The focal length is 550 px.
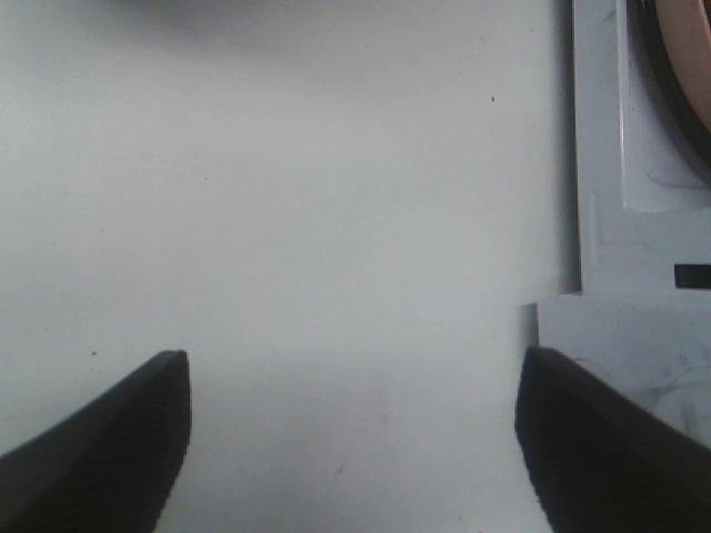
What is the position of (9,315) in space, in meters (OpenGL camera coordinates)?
(-0.126, -0.026, -0.204)

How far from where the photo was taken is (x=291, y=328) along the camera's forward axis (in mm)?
253

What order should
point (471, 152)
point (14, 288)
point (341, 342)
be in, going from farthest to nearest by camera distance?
point (471, 152), point (341, 342), point (14, 288)

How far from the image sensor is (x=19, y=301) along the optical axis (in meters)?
0.205

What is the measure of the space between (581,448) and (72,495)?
7.7 centimetres

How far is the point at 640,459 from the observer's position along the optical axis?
3.01 inches

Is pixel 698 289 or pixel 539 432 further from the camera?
pixel 698 289

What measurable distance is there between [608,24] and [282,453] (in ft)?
0.886

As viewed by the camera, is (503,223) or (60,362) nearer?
(60,362)

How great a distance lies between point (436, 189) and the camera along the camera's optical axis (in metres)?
0.293

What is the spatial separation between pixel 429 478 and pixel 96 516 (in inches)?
9.06

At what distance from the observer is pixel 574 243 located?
335 mm

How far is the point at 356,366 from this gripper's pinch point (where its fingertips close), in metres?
0.148

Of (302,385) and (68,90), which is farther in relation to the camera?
(302,385)

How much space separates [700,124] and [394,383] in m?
0.218

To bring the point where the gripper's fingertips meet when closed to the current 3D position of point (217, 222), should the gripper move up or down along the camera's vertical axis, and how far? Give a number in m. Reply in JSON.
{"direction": "up", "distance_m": 0.041}

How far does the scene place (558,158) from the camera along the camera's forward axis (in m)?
0.332

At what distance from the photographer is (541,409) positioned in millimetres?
109

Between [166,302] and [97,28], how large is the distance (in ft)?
0.369

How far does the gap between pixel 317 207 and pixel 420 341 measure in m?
0.088

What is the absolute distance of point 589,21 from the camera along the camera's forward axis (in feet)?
1.000

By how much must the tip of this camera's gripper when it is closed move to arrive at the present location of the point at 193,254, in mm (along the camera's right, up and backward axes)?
(-68, 27, -114)

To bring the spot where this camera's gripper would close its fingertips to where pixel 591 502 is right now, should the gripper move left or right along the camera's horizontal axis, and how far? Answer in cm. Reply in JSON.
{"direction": "right", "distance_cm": 3.8}

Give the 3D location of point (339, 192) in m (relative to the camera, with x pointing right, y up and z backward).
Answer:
(-0.008, 0.025, -0.267)

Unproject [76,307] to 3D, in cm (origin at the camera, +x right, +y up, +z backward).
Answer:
(-10.7, -2.4, -21.4)

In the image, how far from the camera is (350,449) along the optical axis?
26.3 cm

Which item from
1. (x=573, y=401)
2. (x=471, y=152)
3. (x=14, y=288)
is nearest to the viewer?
(x=573, y=401)
